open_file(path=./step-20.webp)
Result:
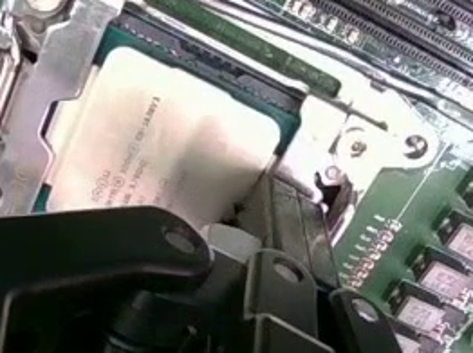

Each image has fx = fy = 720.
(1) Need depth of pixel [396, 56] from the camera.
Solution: 0.150 meters
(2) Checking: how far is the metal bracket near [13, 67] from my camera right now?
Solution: 0.148 meters
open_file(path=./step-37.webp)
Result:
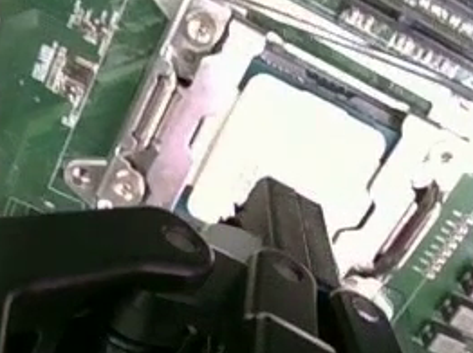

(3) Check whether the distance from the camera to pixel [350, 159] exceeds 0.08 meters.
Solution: Yes
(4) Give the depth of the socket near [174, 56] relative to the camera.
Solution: 0.181 meters
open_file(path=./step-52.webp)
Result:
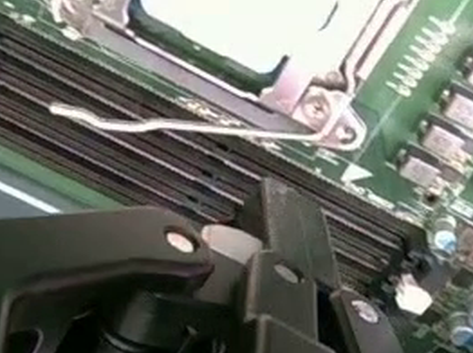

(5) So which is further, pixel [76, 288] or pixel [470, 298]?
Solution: Pixel [470, 298]
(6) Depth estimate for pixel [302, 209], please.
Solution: 0.157 meters
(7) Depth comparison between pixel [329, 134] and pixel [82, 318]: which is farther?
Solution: Pixel [329, 134]
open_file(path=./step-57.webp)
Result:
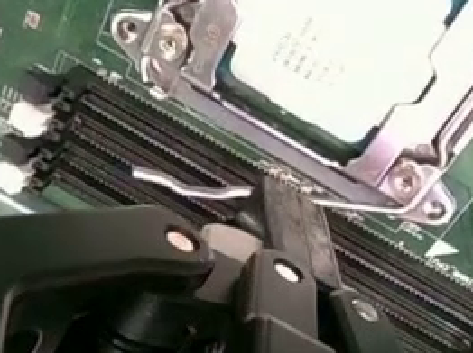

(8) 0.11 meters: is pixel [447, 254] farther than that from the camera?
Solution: Yes
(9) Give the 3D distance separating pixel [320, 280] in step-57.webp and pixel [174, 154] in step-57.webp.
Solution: 0.086 meters
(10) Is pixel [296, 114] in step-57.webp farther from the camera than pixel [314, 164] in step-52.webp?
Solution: No
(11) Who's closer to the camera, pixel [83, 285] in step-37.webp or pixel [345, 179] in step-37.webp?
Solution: Pixel [83, 285] in step-37.webp
